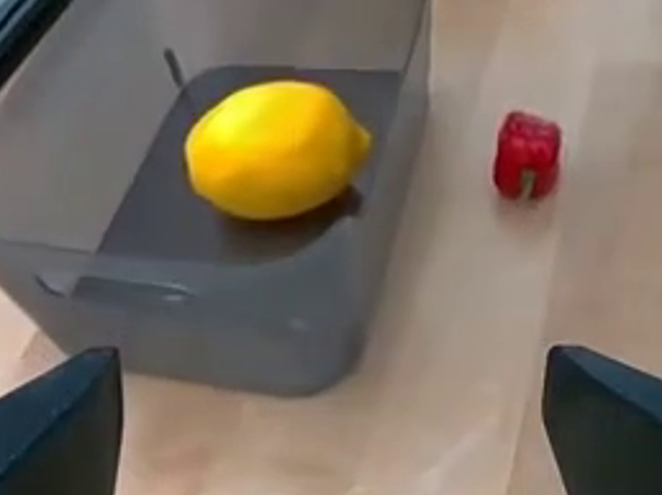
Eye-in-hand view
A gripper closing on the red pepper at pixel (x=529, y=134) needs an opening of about 2.2 cm.
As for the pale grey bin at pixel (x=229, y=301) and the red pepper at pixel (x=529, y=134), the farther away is the red pepper.
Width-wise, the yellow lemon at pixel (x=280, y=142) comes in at 6.0 cm.
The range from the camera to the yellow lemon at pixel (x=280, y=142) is 30.2 cm.
